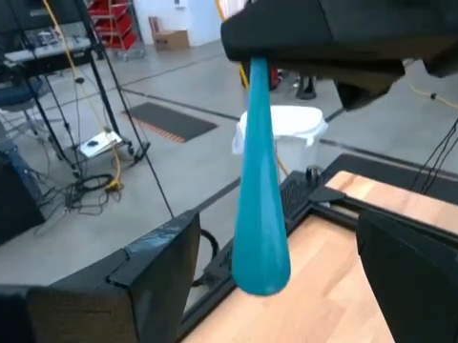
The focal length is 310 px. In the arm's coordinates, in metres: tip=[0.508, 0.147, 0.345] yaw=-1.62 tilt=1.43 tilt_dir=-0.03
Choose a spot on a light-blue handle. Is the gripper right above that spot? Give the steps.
Light-blue handle: at (260, 252)
Going straight down, the gripper lands at: (278, 228)
Gap right in the image: about -0.006 m
Gap up in the image: about -0.011 m
Image right, in the arm's axes = (cos(yaw), sin(yaw)) = (cos(-1.62), sin(-1.62)) = (-0.049, -0.999)
Image up, in the arm's axes = (-sin(yaw), cos(yaw)) = (0.999, -0.049)
Move = gap right * image right + gap up * image up = -0.006 * (-0.049, -0.999) + (-0.011) * (0.999, -0.049) = (-0.011, 0.007) m
Goal = tip + move = (0.508, 0.147) + (-0.011, 0.007) = (0.497, 0.154) m
Distance to move = sqrt((-0.011)^2 + 0.007^2) = 0.013 m
Lined up (within 0.02 m)? 0.013 < 0.02, so yes
